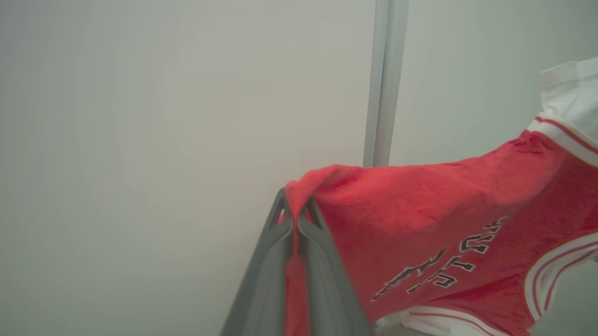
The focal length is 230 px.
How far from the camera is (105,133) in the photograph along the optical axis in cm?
30.7

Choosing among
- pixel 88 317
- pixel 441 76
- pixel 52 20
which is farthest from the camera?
pixel 441 76

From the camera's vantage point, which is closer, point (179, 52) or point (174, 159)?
point (179, 52)

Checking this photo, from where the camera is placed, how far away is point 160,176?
0.35 metres

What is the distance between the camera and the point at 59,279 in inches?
13.19

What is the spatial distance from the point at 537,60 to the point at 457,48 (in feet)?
1.05

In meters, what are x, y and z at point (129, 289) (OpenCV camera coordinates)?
(-0.285, 0.216, 0.383)

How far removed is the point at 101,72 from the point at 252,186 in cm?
26.3

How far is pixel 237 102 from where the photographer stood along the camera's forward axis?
0.36 meters

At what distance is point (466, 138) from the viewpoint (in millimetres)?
586

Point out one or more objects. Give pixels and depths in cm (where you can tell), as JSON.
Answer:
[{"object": "aluminium post", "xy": [384, 84], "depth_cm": 46.2}, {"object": "garment", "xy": [420, 220]}]

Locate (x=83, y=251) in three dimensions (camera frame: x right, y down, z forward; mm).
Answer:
(-325, 136, 339)

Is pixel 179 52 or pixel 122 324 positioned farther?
pixel 122 324

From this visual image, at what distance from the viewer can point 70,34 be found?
0.26 metres

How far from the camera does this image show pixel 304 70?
38.5cm

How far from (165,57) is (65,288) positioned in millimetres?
387

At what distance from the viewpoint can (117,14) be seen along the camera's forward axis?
10.80 inches

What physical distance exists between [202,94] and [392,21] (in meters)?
0.36
